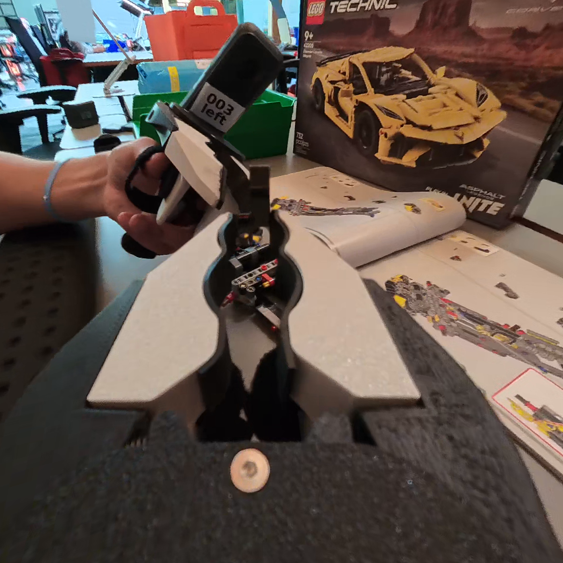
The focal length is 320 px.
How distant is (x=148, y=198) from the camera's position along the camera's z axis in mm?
221

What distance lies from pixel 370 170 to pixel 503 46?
211 mm

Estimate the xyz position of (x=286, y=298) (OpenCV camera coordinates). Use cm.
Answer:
(0.3, 1.3, 29.0)

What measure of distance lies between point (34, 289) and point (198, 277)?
0.863 ft

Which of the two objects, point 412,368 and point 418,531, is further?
point 412,368

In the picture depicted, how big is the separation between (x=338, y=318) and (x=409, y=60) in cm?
45.7

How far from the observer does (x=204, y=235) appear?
0.369 ft

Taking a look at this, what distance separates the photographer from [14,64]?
3.97 m

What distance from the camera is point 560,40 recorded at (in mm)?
301

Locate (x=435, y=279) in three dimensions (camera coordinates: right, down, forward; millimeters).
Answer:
(148, -6, 327)

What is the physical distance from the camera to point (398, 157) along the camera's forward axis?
466 millimetres

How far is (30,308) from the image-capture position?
0.833 feet

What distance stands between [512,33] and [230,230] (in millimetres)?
398

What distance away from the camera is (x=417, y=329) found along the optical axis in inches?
3.28

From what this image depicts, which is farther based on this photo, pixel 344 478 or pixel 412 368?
pixel 412 368

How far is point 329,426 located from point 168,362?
0.04 meters

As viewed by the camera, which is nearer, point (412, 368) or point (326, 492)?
point (326, 492)

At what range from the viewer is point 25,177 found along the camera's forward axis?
1.007ft

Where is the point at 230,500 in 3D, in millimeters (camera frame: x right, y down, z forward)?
(-8, 31, 50)

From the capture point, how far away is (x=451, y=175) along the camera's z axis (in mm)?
423

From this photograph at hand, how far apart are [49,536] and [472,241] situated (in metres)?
0.42
